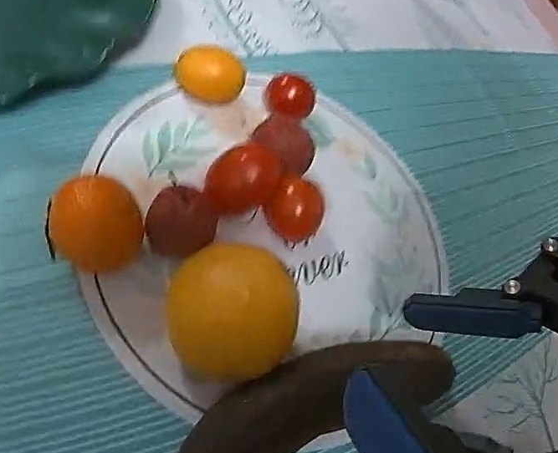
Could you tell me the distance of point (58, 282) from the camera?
19.5 cm

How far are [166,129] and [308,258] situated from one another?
9.5 cm

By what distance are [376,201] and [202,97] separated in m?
0.11

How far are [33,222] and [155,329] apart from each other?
7.0cm

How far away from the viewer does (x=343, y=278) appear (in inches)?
9.96

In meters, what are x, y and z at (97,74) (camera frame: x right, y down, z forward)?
(-0.093, -0.082, 0.252)

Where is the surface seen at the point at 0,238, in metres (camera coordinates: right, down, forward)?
(-0.115, 0.005, 0.192)

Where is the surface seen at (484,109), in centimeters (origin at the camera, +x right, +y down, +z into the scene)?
(17.1, -9.0, 38.5)

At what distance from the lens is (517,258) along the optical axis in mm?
319

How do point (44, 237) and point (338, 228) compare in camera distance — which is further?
point (338, 228)

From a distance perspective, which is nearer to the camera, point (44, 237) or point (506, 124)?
point (44, 237)

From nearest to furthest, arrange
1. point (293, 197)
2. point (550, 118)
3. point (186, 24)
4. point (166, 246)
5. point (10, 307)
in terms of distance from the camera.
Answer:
1. point (10, 307)
2. point (166, 246)
3. point (293, 197)
4. point (186, 24)
5. point (550, 118)

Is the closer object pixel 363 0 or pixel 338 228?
pixel 338 228

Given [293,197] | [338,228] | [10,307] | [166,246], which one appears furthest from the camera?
[338,228]

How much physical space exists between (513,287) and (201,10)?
0.24 m

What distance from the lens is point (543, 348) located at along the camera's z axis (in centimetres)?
29.4

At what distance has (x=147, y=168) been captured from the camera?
0.779ft

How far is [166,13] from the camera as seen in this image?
29.5 cm

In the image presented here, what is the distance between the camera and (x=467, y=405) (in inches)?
9.87

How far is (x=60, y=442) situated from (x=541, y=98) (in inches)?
19.08

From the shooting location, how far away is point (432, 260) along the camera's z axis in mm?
284

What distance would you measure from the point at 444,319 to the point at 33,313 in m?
0.17

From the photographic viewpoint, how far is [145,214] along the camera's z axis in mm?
226
